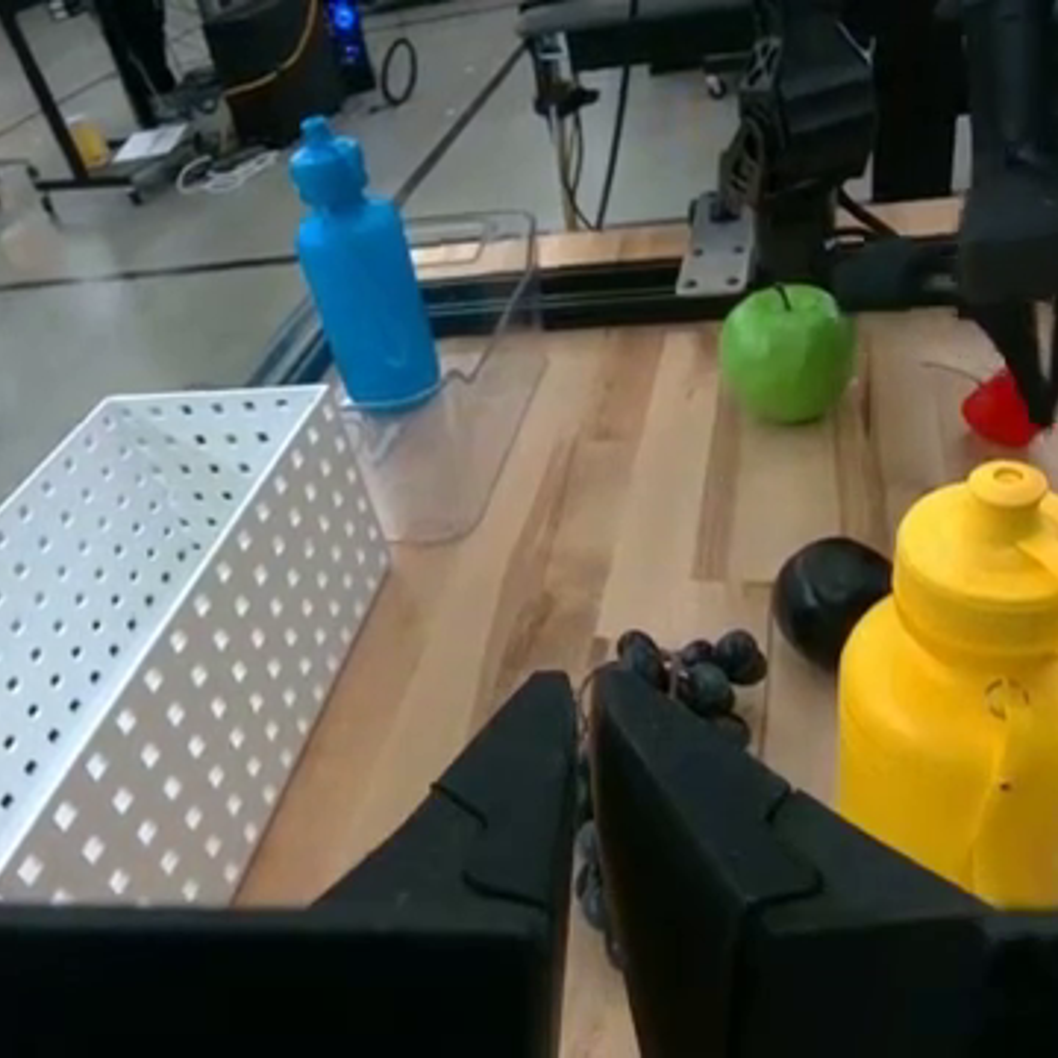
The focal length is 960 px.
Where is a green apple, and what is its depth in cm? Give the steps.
Location: (786, 327)
Endpoints: (787, 286), (787, 421)
Apparent span = 421 - 286 = 135 px
Physical span ≈ 8.0 cm
Depth = focal length * physical span / apparent span = 960 * 8.0 / 135 = 56.9 cm
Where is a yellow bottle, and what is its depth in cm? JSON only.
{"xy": [980, 671], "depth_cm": 23.8}
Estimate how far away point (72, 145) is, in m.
4.304
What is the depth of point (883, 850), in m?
0.065
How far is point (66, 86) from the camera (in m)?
4.963
